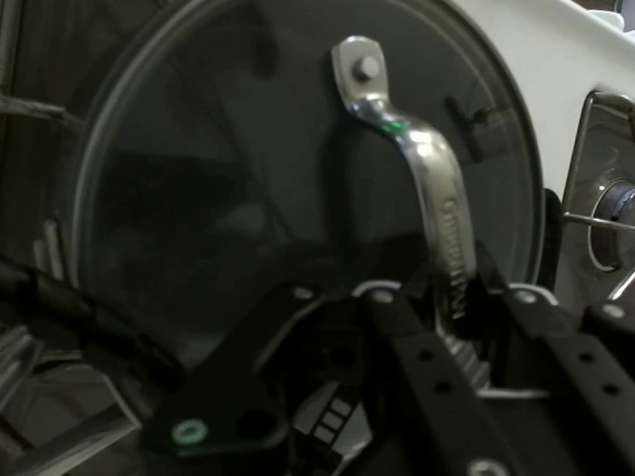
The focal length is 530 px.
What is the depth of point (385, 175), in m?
0.182
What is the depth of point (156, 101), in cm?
15.3
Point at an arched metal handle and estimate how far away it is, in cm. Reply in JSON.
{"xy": [360, 70], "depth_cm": 16.6}
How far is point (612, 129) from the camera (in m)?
0.465
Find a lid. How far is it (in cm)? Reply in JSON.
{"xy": [245, 194], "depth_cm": 16.9}
